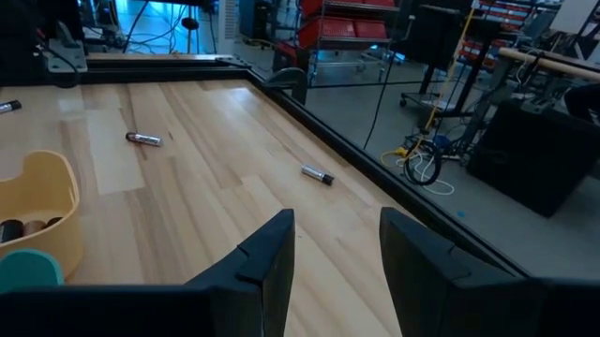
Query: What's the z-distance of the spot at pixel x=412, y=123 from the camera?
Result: 275.8 cm
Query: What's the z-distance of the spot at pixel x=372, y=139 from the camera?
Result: 233.9 cm
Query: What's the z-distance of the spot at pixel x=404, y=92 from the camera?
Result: 340.9 cm
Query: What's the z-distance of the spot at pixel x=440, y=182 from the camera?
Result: 201.2 cm
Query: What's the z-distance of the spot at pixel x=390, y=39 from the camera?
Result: 360.2 cm
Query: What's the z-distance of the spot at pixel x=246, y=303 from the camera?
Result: 5.5 cm
